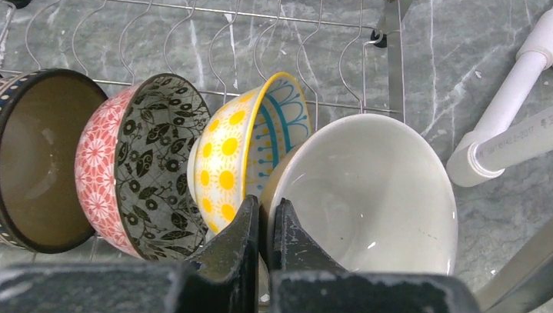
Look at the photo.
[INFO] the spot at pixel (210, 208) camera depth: 17 cm.
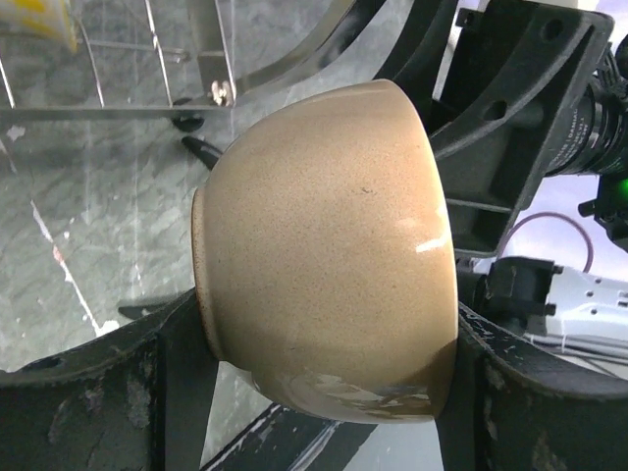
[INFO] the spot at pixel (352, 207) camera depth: 10 cm.
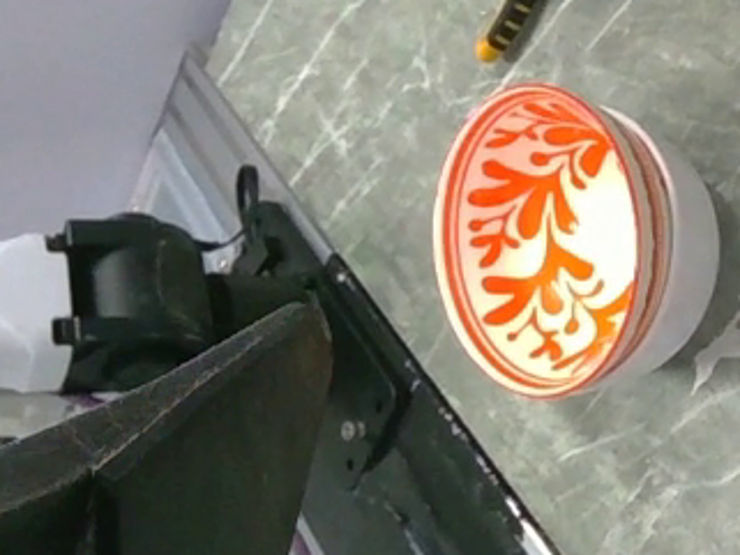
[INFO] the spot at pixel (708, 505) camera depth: 37 cm.
